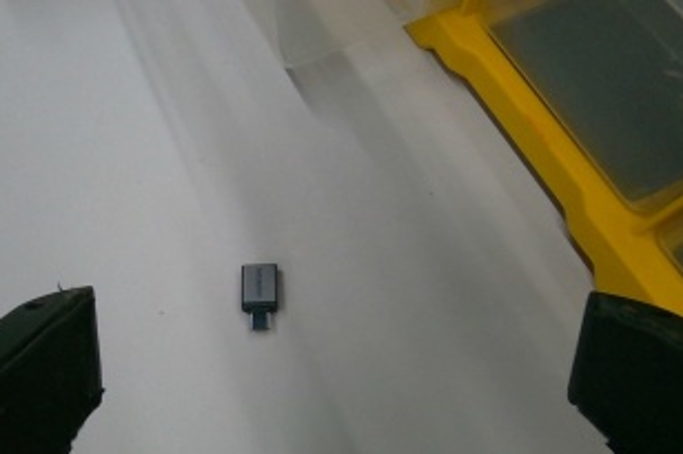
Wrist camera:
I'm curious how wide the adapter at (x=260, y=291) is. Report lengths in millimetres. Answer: That'd be about 14 millimetres.
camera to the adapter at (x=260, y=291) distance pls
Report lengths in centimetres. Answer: Close to 19.0 centimetres.
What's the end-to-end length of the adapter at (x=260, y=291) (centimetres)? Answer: It's 2.6 centimetres long.
